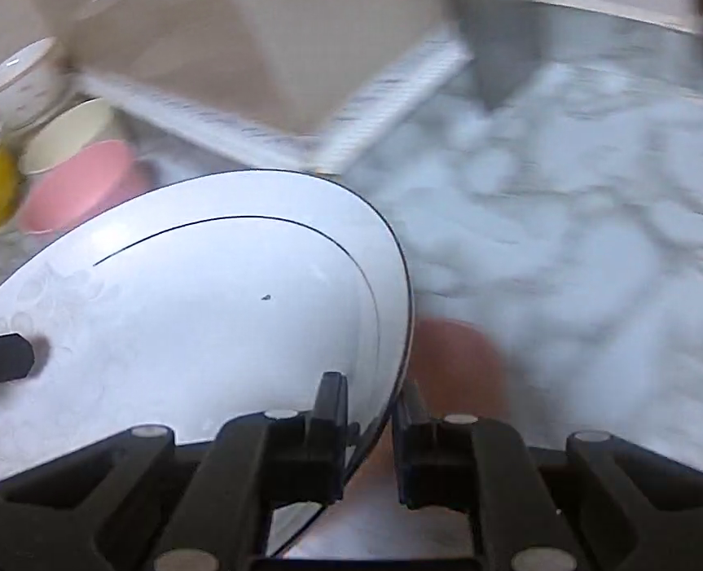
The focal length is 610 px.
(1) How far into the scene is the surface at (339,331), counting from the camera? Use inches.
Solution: 7.1
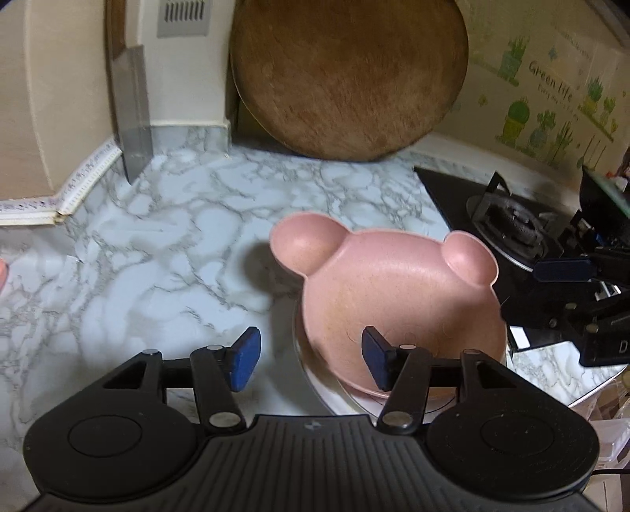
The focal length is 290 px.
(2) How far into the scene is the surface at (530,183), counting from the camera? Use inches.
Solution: 26.6
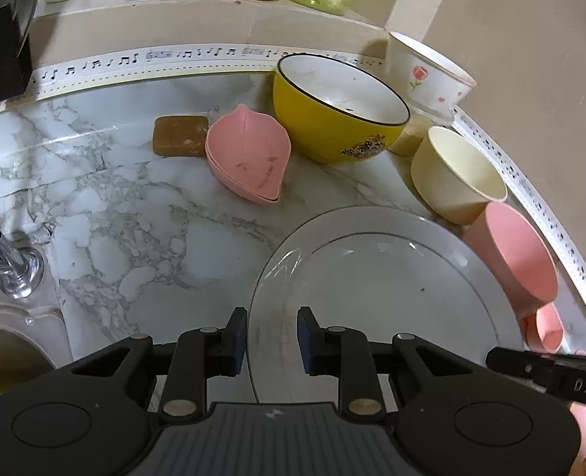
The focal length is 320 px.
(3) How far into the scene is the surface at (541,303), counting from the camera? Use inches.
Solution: 7.6
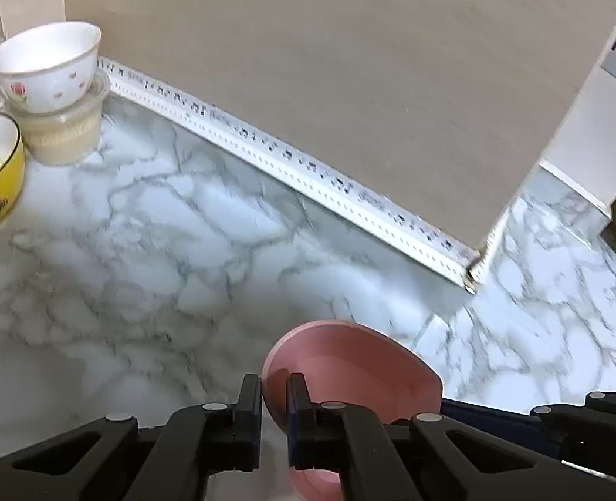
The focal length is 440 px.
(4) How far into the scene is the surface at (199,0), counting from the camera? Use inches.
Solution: 12.0
